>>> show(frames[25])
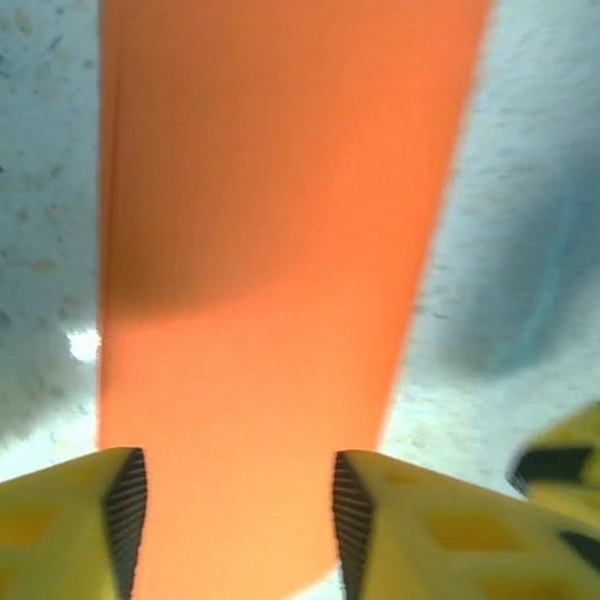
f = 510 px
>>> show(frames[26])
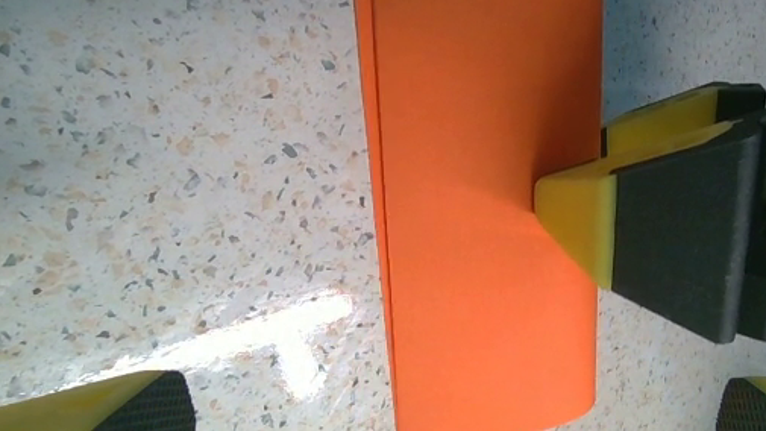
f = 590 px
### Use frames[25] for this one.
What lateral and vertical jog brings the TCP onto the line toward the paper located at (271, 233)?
About 0.7 cm right and 3.0 cm up.

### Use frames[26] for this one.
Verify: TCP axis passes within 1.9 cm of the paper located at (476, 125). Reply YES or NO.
YES

